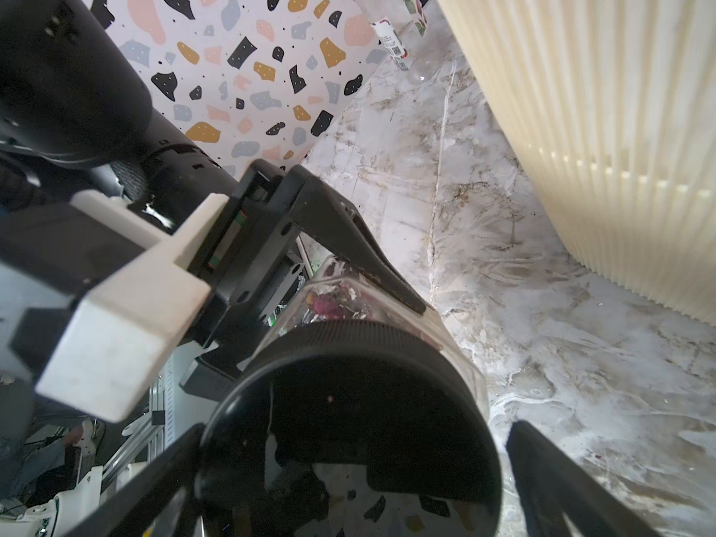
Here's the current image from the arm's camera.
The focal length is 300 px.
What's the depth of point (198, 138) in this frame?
60.5 centimeters

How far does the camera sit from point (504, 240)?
32.7 centimeters

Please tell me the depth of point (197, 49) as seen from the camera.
51.6 centimeters

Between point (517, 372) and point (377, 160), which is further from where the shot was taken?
point (377, 160)

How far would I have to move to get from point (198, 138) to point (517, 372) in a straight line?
66.1 centimeters

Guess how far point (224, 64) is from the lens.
54.1 centimeters

